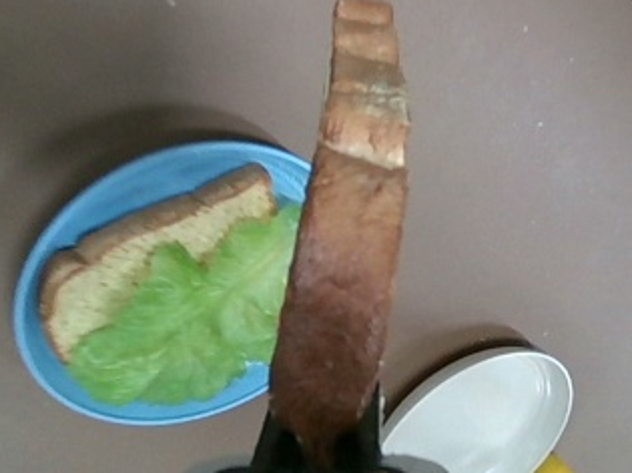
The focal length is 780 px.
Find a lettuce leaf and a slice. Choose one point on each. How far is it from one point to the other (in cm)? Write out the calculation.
Lettuce leaf: pixel (199, 321), depth ~ 46.7 cm
Slice: pixel (93, 277), depth ~ 42.7 cm
Gap in the image plane ~ 6.0 cm
Depth gap = 46.7 - 42.7 = 4.0 cm
Distance = sqrt(gap in the image plane**2 + depth gap**2) = sqrt(6.0**2 + 4.0**2) = 7.2 cm
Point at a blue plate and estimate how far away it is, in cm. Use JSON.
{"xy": [169, 173], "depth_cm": 43.5}
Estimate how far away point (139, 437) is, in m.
0.532
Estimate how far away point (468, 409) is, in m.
0.671
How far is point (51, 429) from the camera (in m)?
0.495
